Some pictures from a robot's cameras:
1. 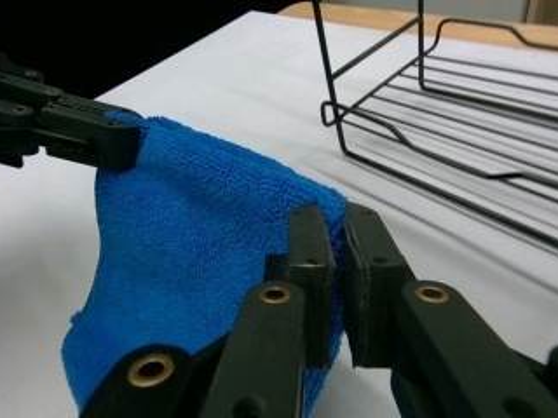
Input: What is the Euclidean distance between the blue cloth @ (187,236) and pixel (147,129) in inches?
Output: 2.2 inches
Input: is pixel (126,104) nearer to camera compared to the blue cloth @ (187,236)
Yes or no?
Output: No
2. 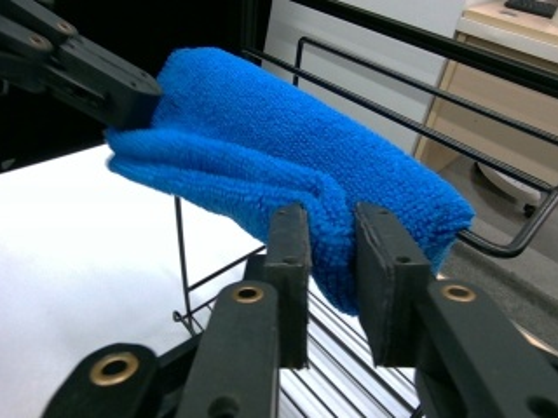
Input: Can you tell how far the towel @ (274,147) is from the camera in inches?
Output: 5.6 inches
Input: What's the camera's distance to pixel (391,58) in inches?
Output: 54.4 inches
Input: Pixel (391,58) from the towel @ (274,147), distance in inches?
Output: 55.7 inches
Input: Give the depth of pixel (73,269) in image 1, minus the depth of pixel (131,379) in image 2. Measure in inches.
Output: 9.2 inches
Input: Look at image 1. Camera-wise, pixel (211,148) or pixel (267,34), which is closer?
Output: Pixel (211,148)
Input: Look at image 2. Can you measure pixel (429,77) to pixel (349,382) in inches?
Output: 48.6 inches
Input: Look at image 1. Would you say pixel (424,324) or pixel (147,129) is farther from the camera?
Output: Pixel (147,129)
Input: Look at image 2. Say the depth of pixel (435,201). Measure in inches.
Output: 3.7 inches
